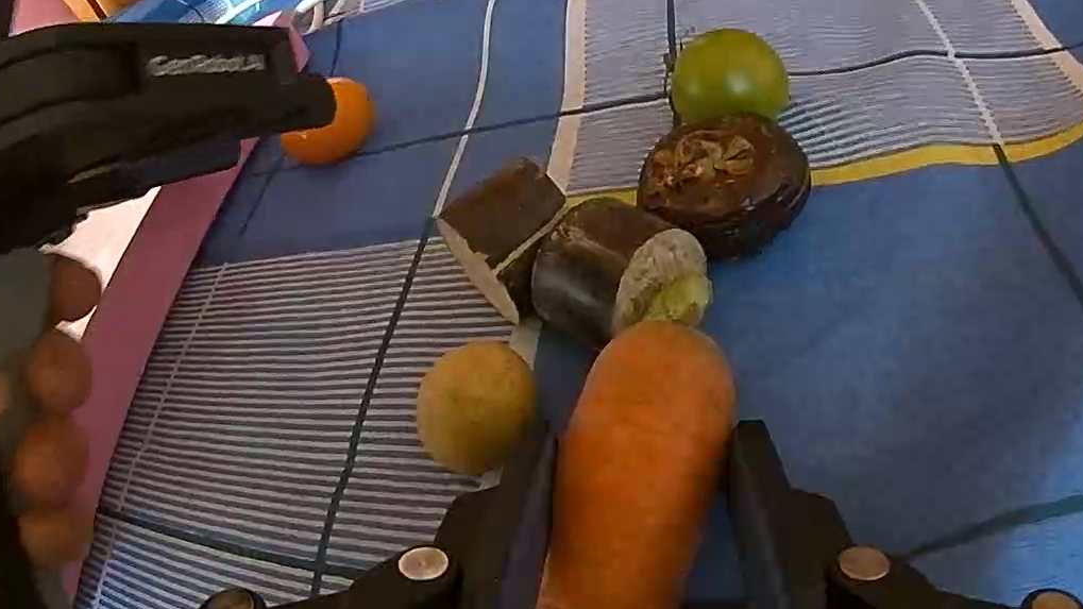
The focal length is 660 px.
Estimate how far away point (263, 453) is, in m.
0.15
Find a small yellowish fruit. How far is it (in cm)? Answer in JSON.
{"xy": [477, 406], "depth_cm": 12.9}
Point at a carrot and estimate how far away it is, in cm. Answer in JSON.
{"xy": [644, 510], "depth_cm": 10.1}
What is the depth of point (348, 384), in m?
0.16
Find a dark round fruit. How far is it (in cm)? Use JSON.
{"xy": [724, 182], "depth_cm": 14.9}
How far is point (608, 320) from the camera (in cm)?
13.3
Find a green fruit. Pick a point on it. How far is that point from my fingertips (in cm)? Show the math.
Where the fingertips would meet: pixel (646, 443), depth ≈ 12.9 cm
Green fruit: pixel (727, 74), depth ≈ 17.2 cm
Forward = object depth - fingertip depth = 17.2 - 12.9 = 4.3 cm
Right of the fingertips ≈ 2.3 cm
Down from the fingertips ≈ -8.8 cm
Distance = √(forward² + right² + down²) = √(4.3² + 2.3² + (-8.8)²) = 10.1 cm
